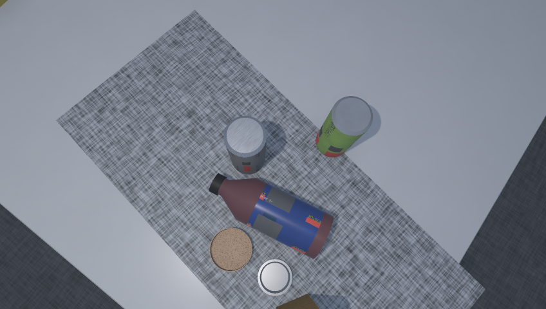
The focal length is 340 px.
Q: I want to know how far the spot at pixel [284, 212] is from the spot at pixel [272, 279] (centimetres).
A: 11.5
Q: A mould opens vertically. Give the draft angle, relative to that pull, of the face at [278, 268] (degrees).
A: 89
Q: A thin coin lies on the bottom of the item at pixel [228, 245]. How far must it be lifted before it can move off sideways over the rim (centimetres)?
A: 1.0
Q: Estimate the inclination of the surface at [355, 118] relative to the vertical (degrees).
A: 90
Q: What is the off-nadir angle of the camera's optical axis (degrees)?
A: 13
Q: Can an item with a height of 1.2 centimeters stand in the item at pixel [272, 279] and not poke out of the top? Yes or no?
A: no
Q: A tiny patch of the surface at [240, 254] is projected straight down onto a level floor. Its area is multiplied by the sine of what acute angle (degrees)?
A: 90
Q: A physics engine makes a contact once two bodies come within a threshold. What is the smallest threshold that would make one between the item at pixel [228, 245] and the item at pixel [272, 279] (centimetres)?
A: 2.0
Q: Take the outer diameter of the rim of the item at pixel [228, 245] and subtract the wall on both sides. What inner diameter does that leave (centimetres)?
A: 6.1
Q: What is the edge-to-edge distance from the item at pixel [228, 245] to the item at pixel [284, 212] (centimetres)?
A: 1.5
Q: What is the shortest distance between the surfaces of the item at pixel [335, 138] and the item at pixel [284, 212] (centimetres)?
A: 8.5
